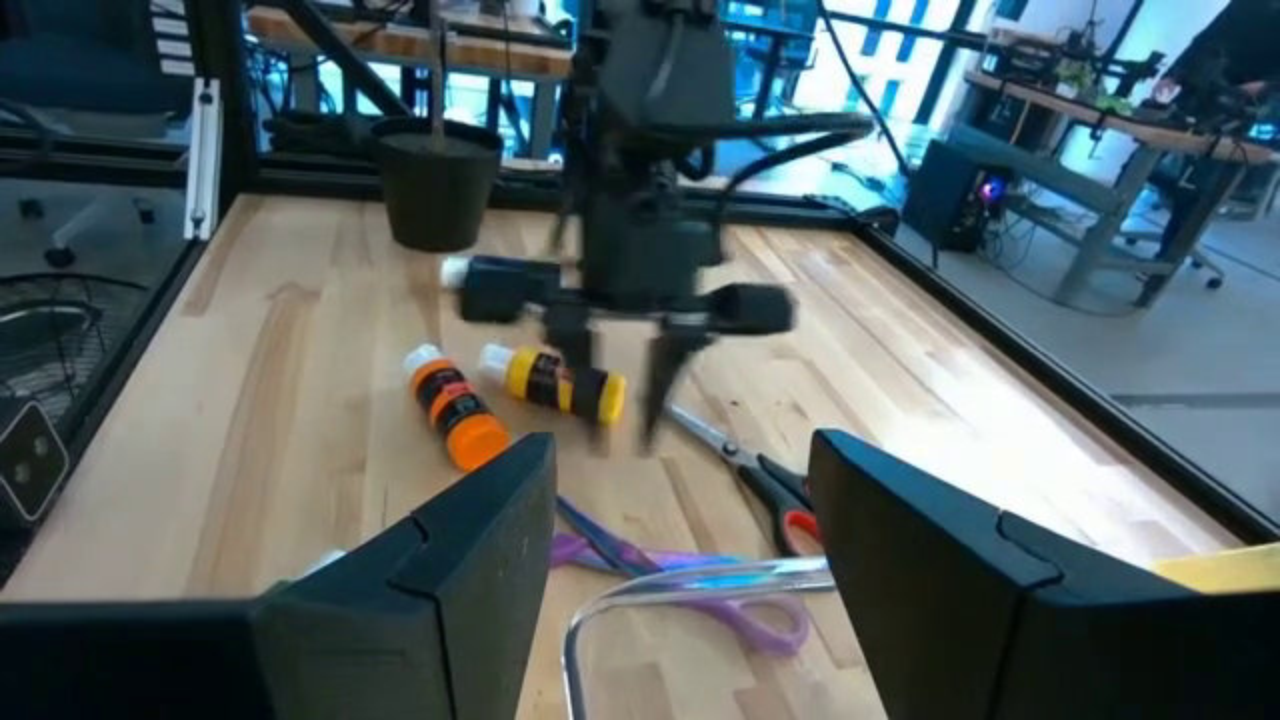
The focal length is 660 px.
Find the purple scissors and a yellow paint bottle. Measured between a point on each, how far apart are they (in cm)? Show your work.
Purple scissors: pixel (781, 641), depth ≈ 32.3 cm
Yellow paint bottle: pixel (589, 397), depth ≈ 42.7 cm
Offset across the image ≈ 15.4 cm
Depth offset = 42.7 - 32.3 = 10.4 cm
Total distance = √(offset across the image² + depth offset²) = √(15.4² + 10.4²) = 18.6 cm
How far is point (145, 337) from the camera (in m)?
0.43
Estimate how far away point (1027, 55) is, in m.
3.39
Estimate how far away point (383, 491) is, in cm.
36.0
